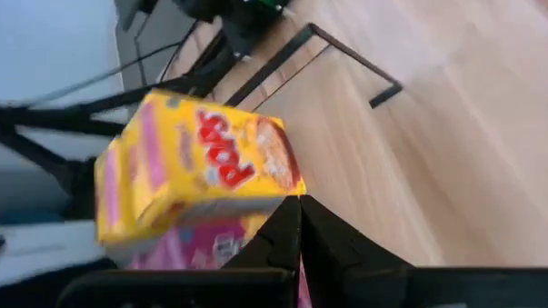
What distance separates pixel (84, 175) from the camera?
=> 74.8 cm
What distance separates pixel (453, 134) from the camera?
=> 30.2 cm
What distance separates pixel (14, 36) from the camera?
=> 241.0 cm
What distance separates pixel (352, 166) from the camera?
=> 21.5 cm
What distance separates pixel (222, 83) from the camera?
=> 57.4 cm
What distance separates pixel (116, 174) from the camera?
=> 20.3 cm
